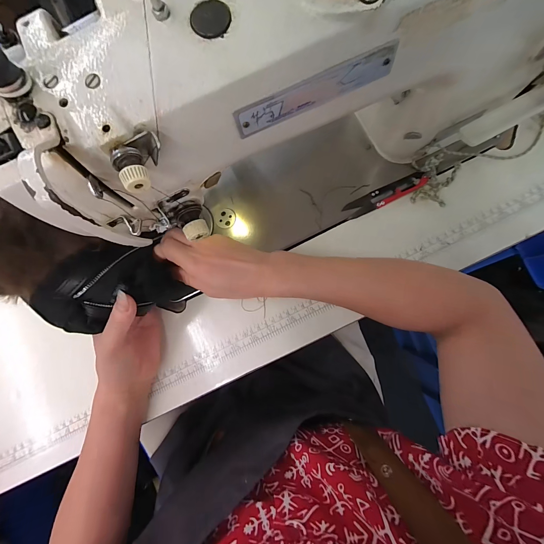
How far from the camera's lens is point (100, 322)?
27.6 centimetres

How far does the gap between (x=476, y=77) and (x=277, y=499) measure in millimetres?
407

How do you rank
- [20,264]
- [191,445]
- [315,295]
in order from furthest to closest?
[191,445] → [315,295] → [20,264]

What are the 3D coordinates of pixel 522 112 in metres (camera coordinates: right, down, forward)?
(0.251, -0.160, 0.281)

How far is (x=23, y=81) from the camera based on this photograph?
148 mm

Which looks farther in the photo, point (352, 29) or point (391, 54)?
point (391, 54)

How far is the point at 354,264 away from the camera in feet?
0.99

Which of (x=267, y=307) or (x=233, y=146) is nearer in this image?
(x=233, y=146)

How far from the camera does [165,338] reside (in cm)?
36.0

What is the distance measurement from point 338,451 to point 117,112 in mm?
335

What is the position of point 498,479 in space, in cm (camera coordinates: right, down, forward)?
(15.3, 14.0, 19.0)

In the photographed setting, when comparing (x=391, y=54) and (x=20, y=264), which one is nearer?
(x=391, y=54)

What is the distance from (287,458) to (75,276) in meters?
0.27

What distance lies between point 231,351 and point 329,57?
0.30 meters

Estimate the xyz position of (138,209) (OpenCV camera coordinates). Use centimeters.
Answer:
(-10.2, -4.8, 21.5)

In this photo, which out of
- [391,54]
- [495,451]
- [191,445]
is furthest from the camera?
[191,445]

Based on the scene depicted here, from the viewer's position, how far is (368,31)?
15.5 centimetres

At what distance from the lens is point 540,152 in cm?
35.0

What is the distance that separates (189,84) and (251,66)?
0.04m

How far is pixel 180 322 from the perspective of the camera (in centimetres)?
36.2

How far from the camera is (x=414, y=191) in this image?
35.1 cm

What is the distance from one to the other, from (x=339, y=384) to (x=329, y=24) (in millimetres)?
448

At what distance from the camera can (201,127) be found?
168 millimetres
